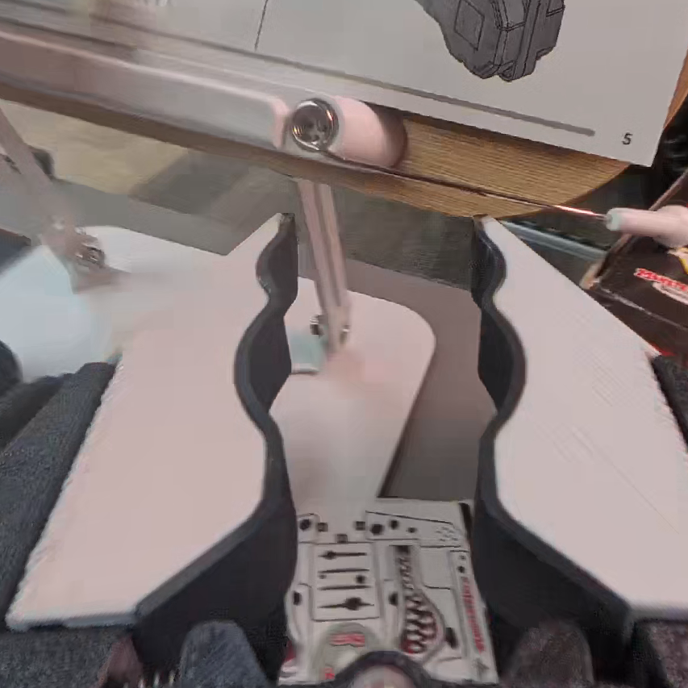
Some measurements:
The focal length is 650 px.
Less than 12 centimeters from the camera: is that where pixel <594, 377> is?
Yep

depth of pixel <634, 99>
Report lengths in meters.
0.130 meters from the camera.

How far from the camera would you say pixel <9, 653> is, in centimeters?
Roughly 6.4 centimeters.

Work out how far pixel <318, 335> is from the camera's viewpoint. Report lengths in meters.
Approximately 0.304 meters.

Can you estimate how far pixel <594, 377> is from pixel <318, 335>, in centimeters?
22.0 centimeters

